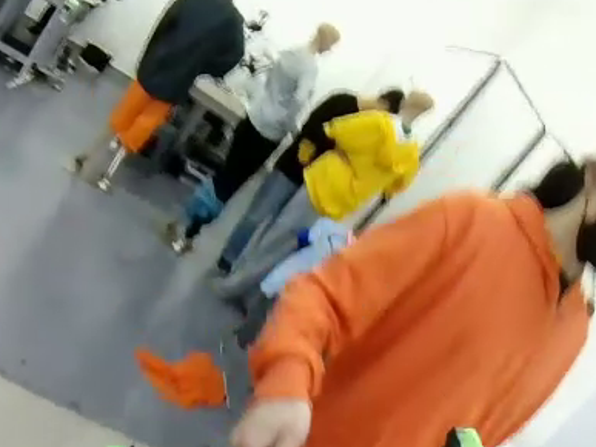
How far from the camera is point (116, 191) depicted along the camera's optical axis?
3490 millimetres

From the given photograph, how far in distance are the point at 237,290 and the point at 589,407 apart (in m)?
1.894

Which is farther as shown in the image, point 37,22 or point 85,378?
point 37,22

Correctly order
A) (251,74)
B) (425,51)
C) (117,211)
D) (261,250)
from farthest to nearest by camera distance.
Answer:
(425,51) > (251,74) > (117,211) > (261,250)

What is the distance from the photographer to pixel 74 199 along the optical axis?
3067 millimetres

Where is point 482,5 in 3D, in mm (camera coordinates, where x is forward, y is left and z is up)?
(5175, -1872, 2240)

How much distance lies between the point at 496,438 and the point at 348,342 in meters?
0.334

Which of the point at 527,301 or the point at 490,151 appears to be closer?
the point at 527,301

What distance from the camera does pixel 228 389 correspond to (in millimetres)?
2269

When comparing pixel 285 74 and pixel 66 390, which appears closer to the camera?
pixel 66 390

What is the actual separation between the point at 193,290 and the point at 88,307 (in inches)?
31.80

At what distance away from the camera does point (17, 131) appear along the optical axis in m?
3.270

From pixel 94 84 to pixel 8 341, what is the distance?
3.834 meters

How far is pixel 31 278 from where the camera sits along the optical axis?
7.375 ft

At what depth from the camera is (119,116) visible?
331.7cm

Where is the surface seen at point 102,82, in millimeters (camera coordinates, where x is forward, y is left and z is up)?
(5301, 1946, 1474)

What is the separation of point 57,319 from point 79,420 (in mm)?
527

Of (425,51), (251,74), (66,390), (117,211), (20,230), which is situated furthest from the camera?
(425,51)

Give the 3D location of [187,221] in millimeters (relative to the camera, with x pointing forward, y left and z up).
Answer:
(3428, 690, 22)

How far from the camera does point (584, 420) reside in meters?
1.964

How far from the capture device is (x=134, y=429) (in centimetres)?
191.0

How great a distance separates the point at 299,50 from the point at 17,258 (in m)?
1.843

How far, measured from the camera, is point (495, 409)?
0.837 metres
